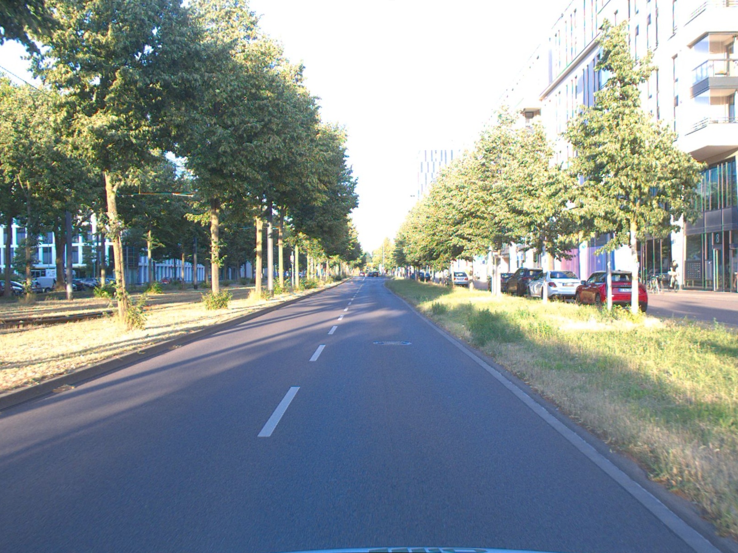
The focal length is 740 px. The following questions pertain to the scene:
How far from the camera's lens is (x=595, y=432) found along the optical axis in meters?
7.05

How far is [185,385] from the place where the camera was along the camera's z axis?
1031 centimetres

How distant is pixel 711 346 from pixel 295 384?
6.76m

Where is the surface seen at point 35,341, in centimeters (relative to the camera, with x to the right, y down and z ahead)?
(-733, 136, 1662)

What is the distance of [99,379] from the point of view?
36.3ft

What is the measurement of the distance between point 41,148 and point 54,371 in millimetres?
28739

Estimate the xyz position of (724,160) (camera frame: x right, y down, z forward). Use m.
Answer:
(19.72, -6.14, 40.78)

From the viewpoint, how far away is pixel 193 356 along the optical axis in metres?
14.0

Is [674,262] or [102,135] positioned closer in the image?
[102,135]

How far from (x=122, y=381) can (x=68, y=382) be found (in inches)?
36.7

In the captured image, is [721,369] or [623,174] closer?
[721,369]

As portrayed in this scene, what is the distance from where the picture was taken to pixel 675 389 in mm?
8101

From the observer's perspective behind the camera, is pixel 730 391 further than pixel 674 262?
No

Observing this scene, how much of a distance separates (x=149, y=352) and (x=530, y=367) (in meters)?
6.84

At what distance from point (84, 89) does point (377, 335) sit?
8.71 meters

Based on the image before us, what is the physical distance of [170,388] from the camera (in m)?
10.1

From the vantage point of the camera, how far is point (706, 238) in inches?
1691

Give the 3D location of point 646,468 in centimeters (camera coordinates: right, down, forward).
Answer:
(216, 143, 575)

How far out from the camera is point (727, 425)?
634 centimetres

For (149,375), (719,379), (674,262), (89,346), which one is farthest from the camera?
(674,262)

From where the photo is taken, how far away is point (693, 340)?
43.0 ft

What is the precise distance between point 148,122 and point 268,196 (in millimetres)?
15378

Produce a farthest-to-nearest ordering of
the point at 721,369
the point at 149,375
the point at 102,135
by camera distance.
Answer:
the point at 102,135
the point at 149,375
the point at 721,369
